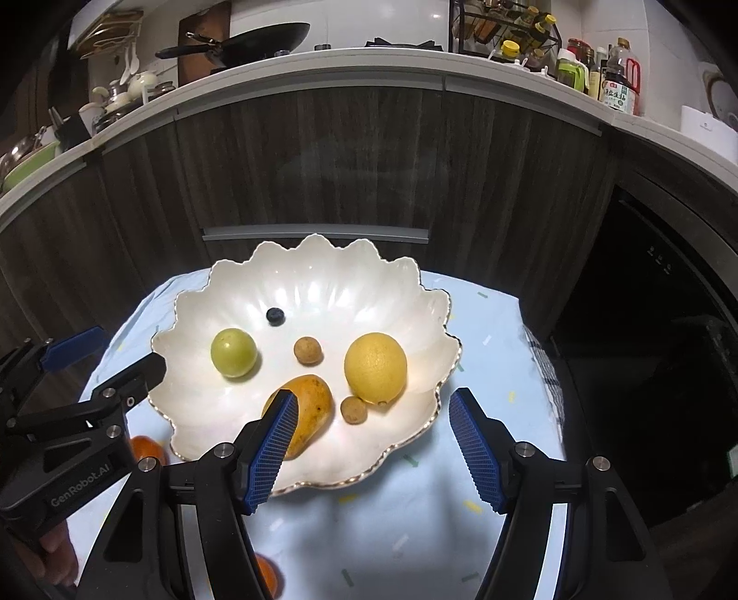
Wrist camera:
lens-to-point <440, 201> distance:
54.5 cm
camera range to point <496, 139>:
43.0 cm
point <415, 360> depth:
25.7 cm
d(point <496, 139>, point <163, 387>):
62.9 cm
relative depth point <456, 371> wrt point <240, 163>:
-23.0 cm
